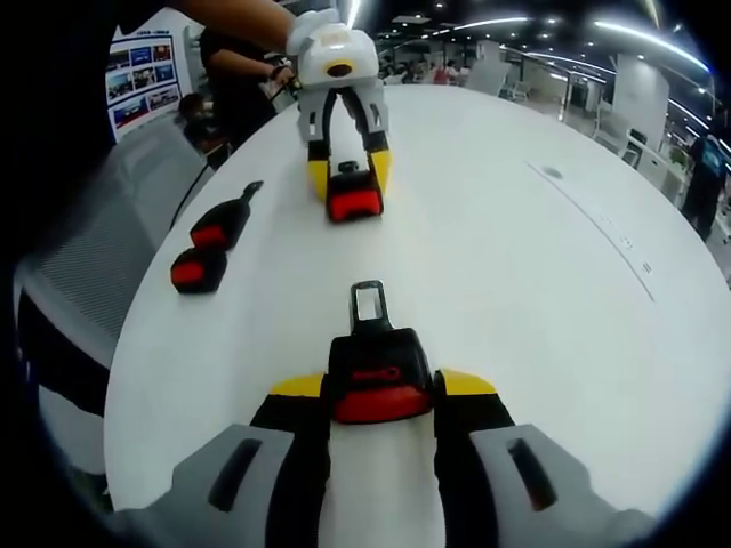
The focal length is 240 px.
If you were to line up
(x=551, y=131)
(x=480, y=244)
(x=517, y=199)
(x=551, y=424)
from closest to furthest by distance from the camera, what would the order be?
1. (x=551, y=424)
2. (x=480, y=244)
3. (x=517, y=199)
4. (x=551, y=131)

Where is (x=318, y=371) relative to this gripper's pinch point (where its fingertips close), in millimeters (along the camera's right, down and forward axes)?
(-36, -2, 5)

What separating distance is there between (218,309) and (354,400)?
14.0 cm

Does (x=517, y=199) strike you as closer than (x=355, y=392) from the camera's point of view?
No

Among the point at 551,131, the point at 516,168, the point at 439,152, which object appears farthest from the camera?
the point at 551,131

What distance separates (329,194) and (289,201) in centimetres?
8.1

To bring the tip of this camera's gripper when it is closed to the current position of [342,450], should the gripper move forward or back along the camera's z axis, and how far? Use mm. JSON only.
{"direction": "back", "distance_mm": 27}

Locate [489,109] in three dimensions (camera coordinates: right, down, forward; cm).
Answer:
(43.0, -59.9, 67.6)

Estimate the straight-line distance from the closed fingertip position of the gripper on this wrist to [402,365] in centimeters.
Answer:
2.6

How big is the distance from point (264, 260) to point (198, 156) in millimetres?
415

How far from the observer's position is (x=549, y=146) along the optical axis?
0.41 meters

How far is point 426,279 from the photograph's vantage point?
0.564 feet

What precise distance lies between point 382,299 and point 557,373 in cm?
12.8

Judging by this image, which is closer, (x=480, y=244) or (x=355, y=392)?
(x=355, y=392)

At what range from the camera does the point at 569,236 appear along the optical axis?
19.1cm

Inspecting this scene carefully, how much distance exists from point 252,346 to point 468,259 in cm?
17.2

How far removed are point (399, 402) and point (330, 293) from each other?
95 mm

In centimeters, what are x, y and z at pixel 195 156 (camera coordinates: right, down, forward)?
(-38.5, -24.6, 37.7)

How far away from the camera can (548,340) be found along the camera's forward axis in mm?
125

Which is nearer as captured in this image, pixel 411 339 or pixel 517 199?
pixel 411 339

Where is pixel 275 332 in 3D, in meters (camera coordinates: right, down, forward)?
(-0.066, 0.042, 0.151)

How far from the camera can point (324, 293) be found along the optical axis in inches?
6.72

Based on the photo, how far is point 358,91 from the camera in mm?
204

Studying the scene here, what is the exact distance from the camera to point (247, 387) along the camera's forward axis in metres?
0.12

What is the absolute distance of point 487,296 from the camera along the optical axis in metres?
0.16

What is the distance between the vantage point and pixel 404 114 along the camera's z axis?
57.4 cm

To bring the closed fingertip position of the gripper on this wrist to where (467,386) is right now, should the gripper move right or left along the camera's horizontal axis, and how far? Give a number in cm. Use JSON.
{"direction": "right", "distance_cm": 3.5}
